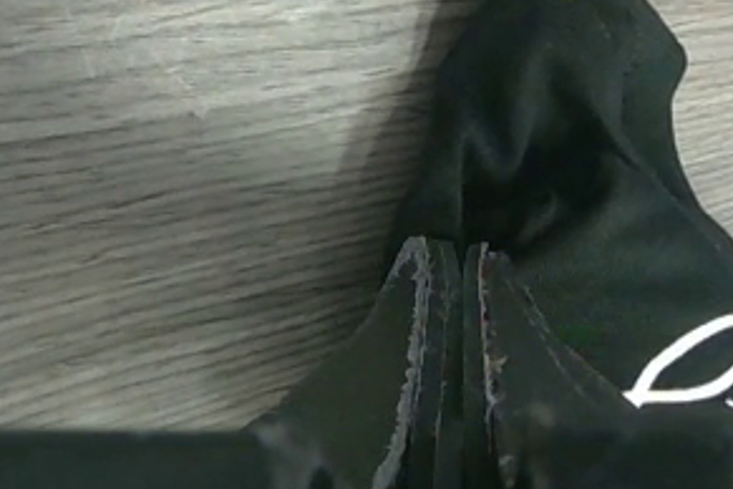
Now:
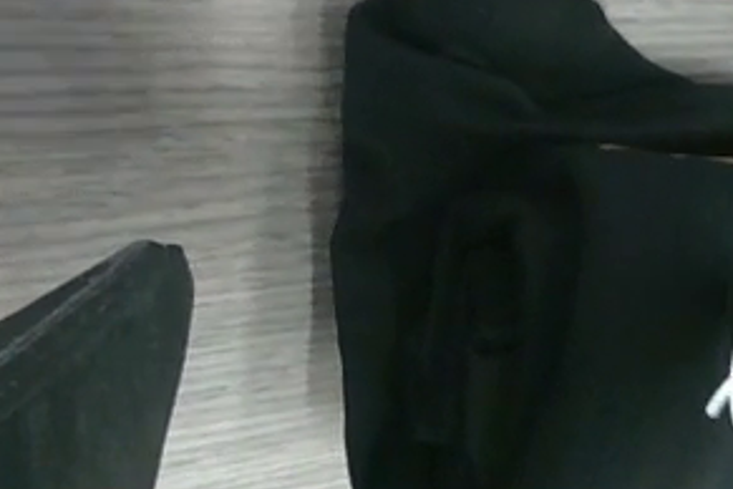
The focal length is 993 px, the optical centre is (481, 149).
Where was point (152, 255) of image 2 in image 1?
on the gripper
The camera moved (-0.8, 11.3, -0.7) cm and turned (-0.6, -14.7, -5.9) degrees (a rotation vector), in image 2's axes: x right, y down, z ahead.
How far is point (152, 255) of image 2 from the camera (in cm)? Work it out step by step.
Match in image 1: it moves with the camera, so can't triangulate
Depth ≈ 13.6 cm
